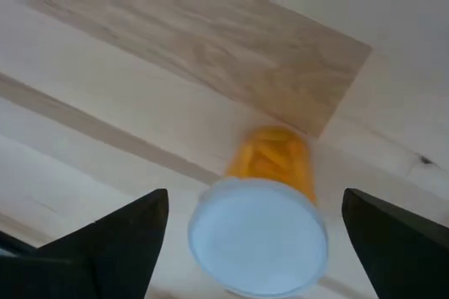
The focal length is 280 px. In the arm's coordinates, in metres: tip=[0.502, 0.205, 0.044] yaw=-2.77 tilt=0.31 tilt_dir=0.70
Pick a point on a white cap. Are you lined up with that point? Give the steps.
White cap: pixel (258, 240)
Spot straight below the gripper: (256, 200)
Offset right in the picture: about 0.005 m
Offset up in the picture: about 0.001 m
Picture right, in the arm's axes = (cos(yaw), sin(yaw)) = (cos(-2.77), sin(-2.77)) = (-0.932, -0.363)
Picture up, in the arm's axes = (-sin(yaw), cos(yaw)) = (0.363, -0.932)
Move = offset right * picture right + offset up * picture up = 0.005 * (-0.932, -0.363) + 0.001 * (0.363, -0.932) = (-0.004, -0.003) m
Target = tip + move = (0.502, 0.205) + (-0.004, -0.003) = (0.498, 0.202) m
Distance to move = sqrt((-0.004)^2 + (-0.003)^2) = 0.005 m
Lined up (within 0.02 m)? 0.005 < 0.02, so yes
